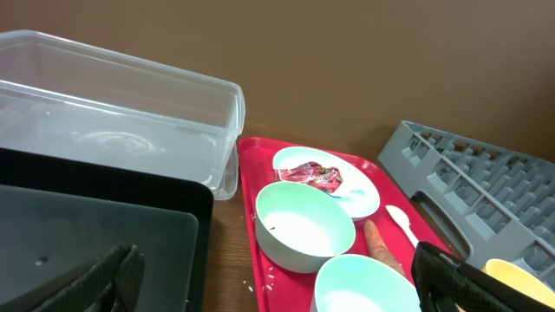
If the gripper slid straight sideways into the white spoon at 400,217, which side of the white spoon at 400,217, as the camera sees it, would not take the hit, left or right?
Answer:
right
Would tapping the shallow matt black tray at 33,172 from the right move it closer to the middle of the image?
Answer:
no
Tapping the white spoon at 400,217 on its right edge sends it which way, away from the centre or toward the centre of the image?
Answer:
toward the centre
